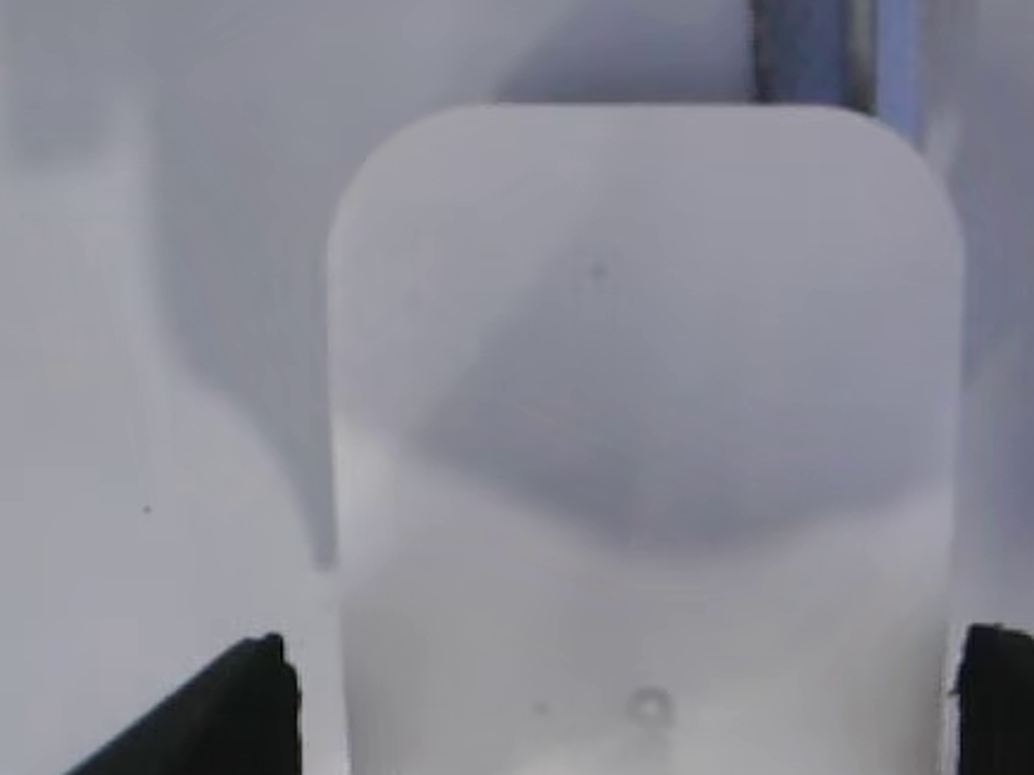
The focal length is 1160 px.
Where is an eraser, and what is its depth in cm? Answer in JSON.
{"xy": [642, 550], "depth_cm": 11.7}
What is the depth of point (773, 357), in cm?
11.6
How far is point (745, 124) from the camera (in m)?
0.113
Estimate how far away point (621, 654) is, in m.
0.119
